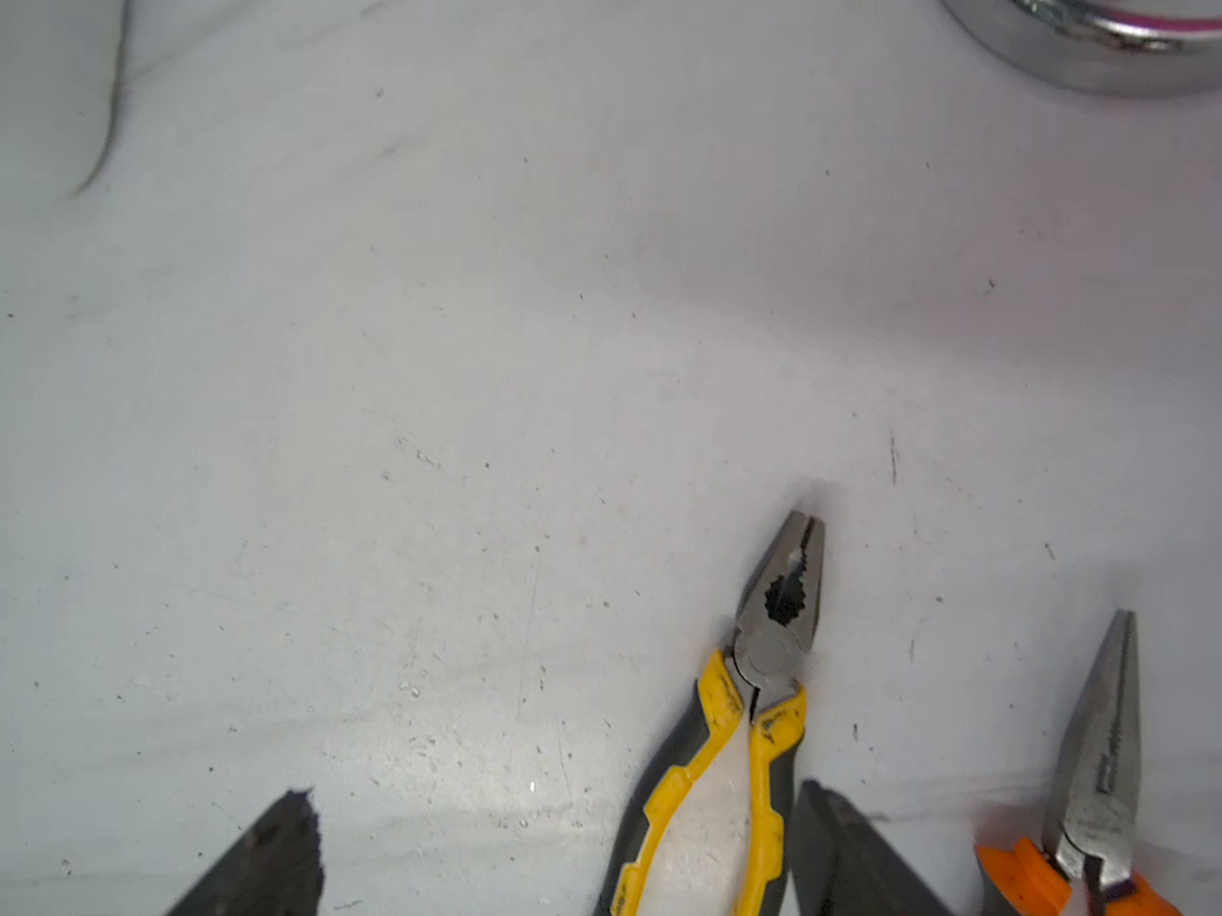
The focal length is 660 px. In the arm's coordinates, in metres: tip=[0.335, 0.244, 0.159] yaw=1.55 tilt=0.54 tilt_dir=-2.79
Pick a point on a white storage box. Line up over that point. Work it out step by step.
White storage box: pixel (14, 146)
Spot straight below the gripper: (648, 621)
Error right in the image ~ -0.233 m
Error up in the image ~ 0.162 m
Image right, in the arm's axes = (cos(yaw), sin(yaw)) = (cos(1.55), sin(1.55)) = (0.021, 1.000)
Image up, in the arm's axes = (-sin(yaw), cos(yaw)) = (-1.000, 0.021)
Move = error right * image right + error up * image up = -0.233 * (0.021, 1.000) + 0.162 * (-1.000, 0.021) = (-0.167, -0.230) m
New position = tip + move = (0.335, 0.244) + (-0.167, -0.230) = (0.168, 0.014) m
Length of the move = sqrt((-0.167)**2 + (-0.230)**2) = 0.284 m
Lined up already (within 0.02 m)? 0.284 >= 0.02, so no
